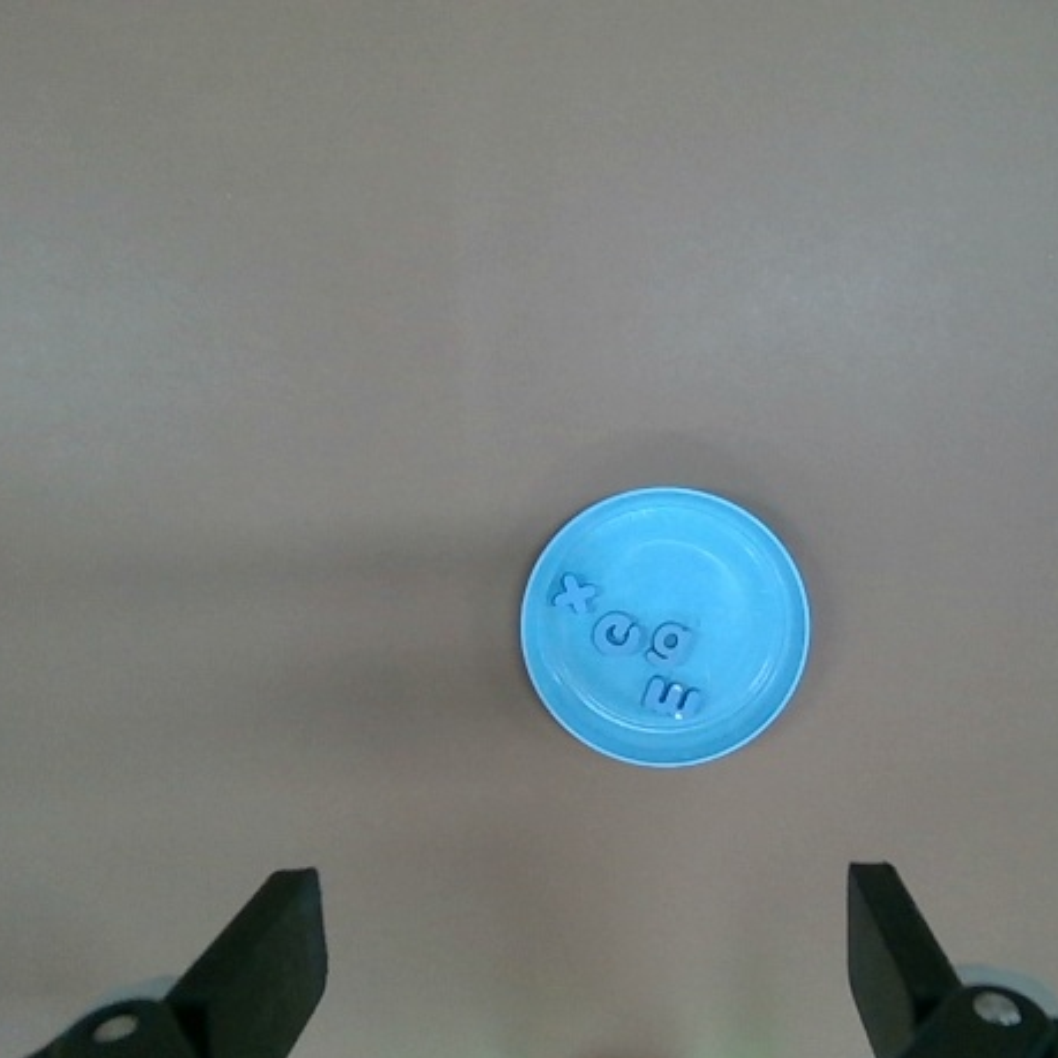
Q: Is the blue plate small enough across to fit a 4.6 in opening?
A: no
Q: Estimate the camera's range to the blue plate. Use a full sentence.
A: From where the picture was taken, the blue plate is about 24.8 in away.
